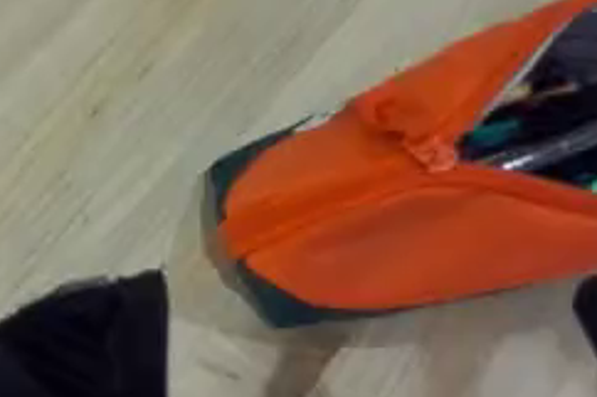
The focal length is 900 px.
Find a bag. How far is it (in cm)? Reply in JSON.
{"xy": [371, 228], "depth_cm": 32.0}
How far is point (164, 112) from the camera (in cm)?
39.5
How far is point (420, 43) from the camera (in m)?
0.439
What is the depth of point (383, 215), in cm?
31.6
